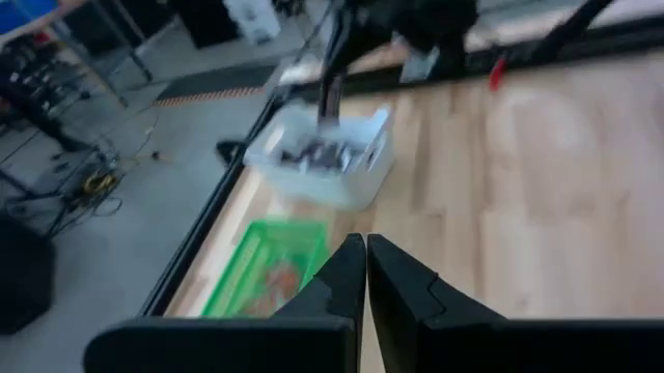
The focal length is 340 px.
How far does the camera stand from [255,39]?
3.695 metres

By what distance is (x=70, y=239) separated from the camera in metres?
2.306

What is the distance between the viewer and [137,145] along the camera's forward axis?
2957 millimetres

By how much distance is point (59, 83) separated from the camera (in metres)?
3.916

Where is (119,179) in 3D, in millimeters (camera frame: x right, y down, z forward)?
(-1715, -79, 2658)

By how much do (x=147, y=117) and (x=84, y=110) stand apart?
53.67 inches

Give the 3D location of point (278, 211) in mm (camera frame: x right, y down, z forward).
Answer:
(-86, 34, 515)

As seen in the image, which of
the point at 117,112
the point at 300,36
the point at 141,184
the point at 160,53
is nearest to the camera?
the point at 141,184

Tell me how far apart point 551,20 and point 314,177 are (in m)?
0.527

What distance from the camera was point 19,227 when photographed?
2101 mm

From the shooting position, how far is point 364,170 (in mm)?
421

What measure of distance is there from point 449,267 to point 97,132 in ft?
13.568

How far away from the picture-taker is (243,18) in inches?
138.61

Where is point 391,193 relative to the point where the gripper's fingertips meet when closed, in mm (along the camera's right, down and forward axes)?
(68, -14, 355)

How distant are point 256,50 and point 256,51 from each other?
3.3cm

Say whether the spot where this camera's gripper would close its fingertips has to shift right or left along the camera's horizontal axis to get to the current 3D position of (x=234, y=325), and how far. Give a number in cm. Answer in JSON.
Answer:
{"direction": "left", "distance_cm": 2.1}

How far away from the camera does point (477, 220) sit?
0.392 metres

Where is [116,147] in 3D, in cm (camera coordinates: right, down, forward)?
(-202.0, -38.9, 308.4)

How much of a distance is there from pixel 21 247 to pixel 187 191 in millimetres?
994

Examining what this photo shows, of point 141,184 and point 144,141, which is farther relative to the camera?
point 144,141

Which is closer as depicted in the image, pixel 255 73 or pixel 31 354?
pixel 31 354

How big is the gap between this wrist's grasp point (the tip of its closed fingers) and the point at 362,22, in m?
0.293

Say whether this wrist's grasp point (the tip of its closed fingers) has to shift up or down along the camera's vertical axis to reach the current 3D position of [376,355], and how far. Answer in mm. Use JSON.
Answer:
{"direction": "down", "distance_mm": 145}

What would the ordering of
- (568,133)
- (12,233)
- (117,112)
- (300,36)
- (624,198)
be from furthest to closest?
1. (117,112)
2. (300,36)
3. (12,233)
4. (568,133)
5. (624,198)

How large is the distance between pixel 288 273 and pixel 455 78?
0.432 metres

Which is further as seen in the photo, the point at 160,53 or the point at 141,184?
the point at 160,53

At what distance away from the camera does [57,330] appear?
69.15 inches
